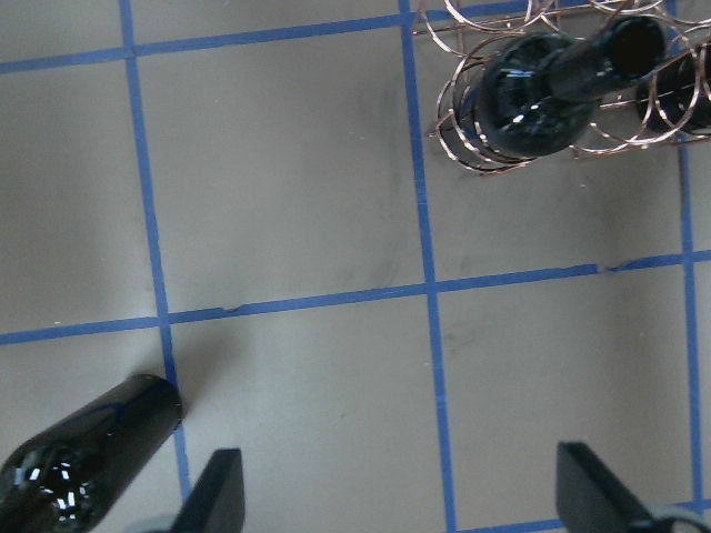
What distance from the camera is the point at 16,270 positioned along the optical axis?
46.1 centimetres

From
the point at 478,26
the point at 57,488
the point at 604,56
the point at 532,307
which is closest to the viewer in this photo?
the point at 604,56

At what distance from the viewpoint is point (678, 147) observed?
0.462 m

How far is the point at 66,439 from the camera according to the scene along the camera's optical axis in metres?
0.327

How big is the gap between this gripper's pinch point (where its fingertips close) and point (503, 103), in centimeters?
21.3

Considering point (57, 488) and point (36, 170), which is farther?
point (36, 170)

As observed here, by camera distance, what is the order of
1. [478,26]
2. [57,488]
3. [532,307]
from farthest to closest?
[532,307] > [478,26] > [57,488]

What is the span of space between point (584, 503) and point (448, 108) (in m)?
0.379

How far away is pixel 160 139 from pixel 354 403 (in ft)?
0.970

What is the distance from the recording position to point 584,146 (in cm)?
46.0

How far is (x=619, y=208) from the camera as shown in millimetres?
466

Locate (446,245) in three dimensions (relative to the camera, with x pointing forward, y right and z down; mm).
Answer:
(466, 76, -16)

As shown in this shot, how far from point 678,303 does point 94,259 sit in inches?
21.05

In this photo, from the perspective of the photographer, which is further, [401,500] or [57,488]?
[401,500]

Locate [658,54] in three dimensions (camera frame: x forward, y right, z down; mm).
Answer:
(205, 119, -84)

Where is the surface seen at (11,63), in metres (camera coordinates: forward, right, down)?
(0.446, -0.307, -0.175)

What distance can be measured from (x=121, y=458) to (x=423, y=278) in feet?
0.909

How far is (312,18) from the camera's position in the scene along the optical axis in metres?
0.448

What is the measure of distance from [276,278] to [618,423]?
34.8 cm

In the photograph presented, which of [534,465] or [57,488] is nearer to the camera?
[57,488]

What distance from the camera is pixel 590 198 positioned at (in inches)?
18.29

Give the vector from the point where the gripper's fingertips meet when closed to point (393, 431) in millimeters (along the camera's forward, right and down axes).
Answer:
(319, 19, 97)

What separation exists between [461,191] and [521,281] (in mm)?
99

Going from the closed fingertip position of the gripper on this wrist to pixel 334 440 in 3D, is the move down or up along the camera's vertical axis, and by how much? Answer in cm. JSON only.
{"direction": "down", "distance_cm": 10.5}

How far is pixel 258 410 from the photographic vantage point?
1.558ft

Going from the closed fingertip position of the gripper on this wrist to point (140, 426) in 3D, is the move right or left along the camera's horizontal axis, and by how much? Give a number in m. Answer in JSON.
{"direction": "left", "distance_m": 0.178}

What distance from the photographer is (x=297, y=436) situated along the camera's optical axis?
1.566ft
